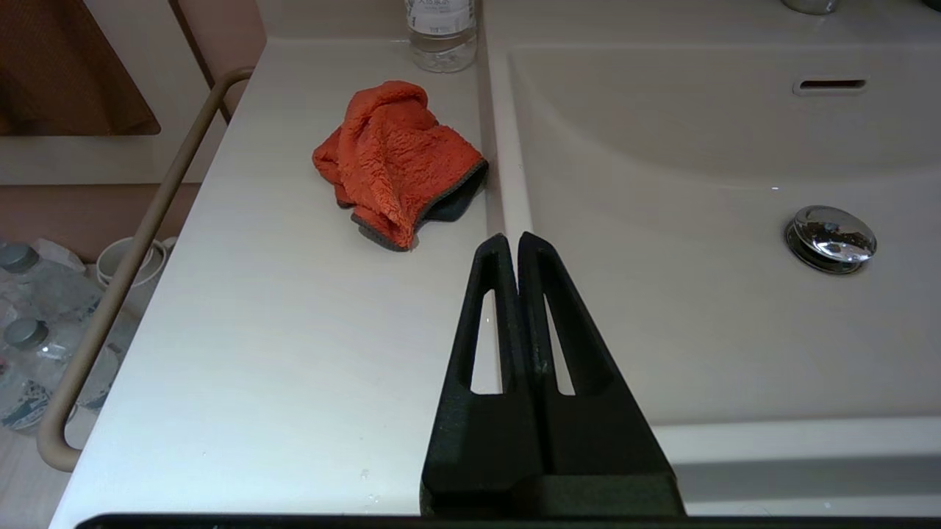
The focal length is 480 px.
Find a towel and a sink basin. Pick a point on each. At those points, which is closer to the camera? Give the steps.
Towel: at (396, 162), depth ≈ 32.2 cm
Sink basin: at (698, 146), depth ≈ 45.3 cm
Compare the depths: 32.2 < 45.3
Closer: towel
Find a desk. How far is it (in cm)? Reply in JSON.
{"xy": [293, 330], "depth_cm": 29.4}
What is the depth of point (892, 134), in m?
0.45
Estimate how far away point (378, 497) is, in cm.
23.5
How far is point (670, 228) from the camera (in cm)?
42.2
